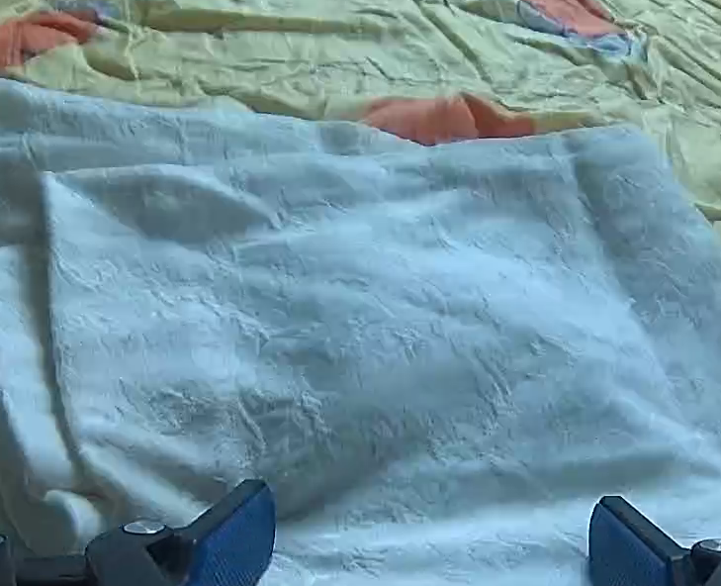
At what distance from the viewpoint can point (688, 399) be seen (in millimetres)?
198

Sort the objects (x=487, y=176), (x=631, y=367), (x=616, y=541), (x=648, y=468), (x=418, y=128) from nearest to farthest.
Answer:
(x=616, y=541) < (x=648, y=468) < (x=631, y=367) < (x=487, y=176) < (x=418, y=128)

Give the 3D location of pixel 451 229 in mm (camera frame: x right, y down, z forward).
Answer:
(27, -19, 221)

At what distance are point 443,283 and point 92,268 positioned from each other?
0.305 feet

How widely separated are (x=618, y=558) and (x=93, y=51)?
26.9 cm

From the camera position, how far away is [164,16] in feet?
1.03

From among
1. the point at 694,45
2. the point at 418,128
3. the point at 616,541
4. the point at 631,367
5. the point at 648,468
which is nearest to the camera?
the point at 616,541

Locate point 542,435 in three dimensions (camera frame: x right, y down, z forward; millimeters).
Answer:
(44, 34, 172)

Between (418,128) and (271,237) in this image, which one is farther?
(418,128)

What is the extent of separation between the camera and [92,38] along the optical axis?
289mm

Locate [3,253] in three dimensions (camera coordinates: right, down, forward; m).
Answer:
(-0.096, -0.011, 0.181)

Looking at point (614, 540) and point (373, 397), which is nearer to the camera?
point (614, 540)

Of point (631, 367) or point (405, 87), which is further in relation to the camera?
point (405, 87)

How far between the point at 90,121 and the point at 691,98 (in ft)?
1.14

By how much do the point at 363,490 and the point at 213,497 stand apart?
3.3 cm

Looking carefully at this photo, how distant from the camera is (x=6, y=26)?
28.4 centimetres

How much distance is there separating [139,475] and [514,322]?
10.4 centimetres

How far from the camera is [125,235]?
0.19 m

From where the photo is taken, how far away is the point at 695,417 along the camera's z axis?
0.19 meters

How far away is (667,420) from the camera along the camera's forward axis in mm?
185

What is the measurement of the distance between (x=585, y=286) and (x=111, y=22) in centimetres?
23.2

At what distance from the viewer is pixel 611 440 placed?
0.565 feet

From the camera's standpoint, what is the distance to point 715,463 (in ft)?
0.58
